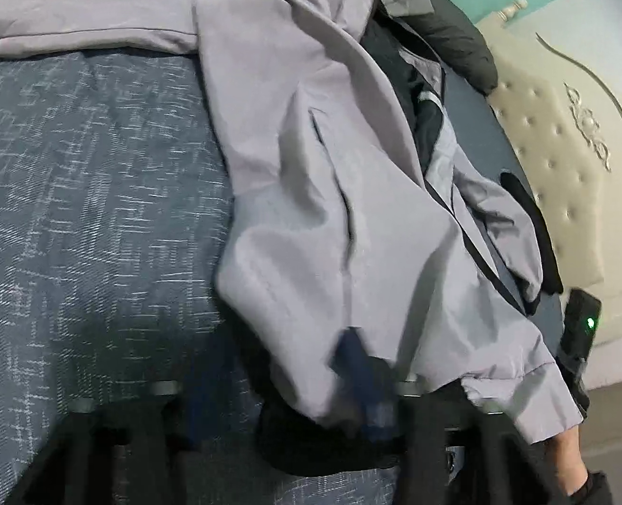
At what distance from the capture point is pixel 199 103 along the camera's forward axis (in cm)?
16.7

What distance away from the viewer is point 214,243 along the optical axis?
14.8 cm

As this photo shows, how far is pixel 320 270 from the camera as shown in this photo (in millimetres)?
126

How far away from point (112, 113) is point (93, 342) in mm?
130

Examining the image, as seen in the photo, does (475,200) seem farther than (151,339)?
Yes

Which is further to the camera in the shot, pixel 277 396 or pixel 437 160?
pixel 437 160

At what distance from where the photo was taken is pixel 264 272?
123mm

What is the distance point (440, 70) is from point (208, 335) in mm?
513

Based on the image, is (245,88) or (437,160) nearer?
(245,88)

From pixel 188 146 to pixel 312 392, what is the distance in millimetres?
149

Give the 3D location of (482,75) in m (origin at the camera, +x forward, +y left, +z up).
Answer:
(0.835, -0.687, 0.681)

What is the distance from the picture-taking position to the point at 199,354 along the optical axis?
0.124 metres

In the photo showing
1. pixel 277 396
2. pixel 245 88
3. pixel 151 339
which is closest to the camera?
pixel 151 339

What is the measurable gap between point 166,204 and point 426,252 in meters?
0.147

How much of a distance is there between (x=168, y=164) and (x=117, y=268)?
0.217 ft

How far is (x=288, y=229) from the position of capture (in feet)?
0.437

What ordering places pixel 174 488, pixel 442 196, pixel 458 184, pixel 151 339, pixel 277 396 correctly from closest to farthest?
pixel 174 488
pixel 151 339
pixel 277 396
pixel 442 196
pixel 458 184

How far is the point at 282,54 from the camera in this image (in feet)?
0.586

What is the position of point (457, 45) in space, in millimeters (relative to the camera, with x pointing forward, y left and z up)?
(747, -540, 729)

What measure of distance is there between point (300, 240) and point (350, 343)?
50 mm

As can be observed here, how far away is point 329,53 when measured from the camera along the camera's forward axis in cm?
19.0

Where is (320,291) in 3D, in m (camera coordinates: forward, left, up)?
(0.123, -0.004, -0.017)

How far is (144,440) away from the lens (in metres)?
0.051
